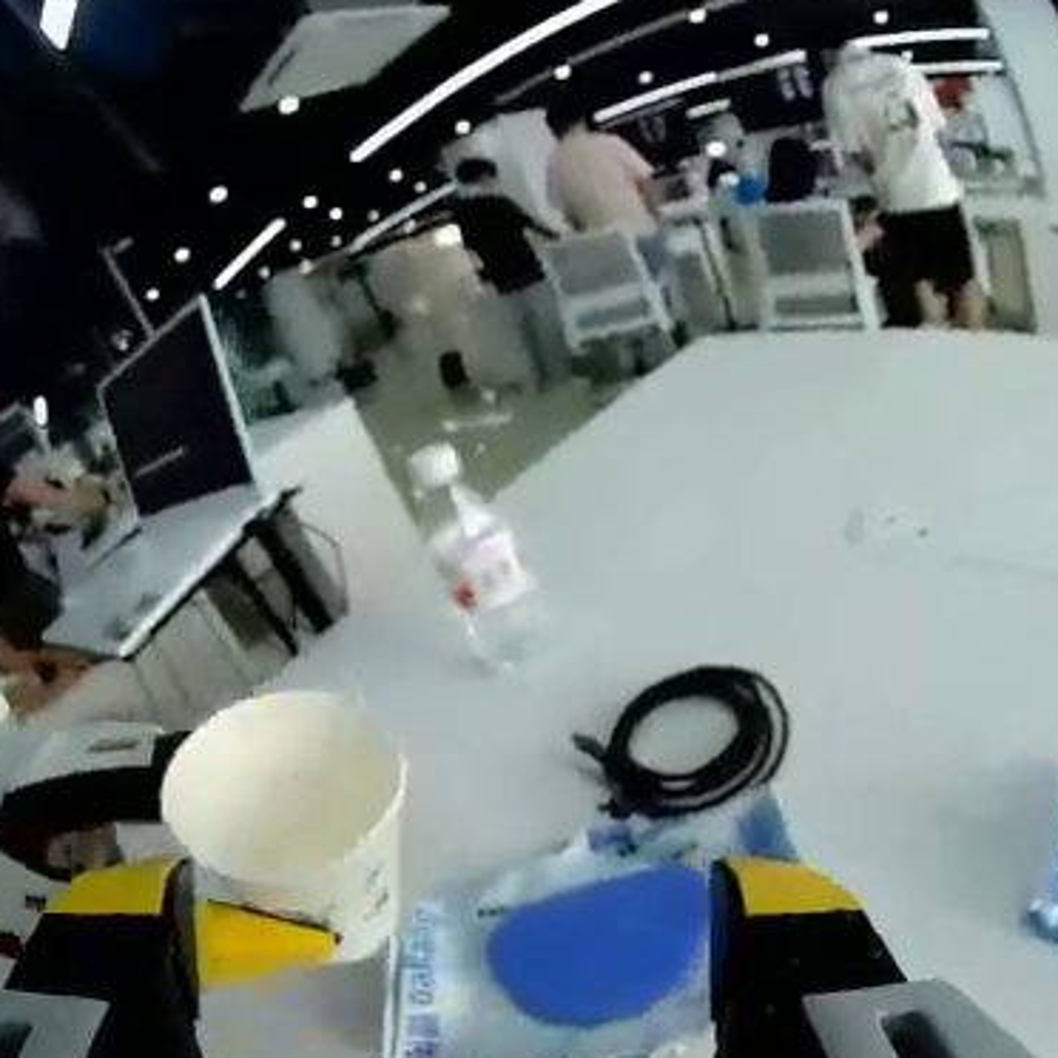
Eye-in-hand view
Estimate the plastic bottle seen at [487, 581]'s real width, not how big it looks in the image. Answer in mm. Best guess: 54 mm.
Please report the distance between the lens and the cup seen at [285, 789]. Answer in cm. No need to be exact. Roughly 18 cm.
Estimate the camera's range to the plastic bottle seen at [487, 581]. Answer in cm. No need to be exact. Approximately 41 cm.
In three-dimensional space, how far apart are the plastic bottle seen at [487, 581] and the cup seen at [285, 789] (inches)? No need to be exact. Best guess: 10 in.
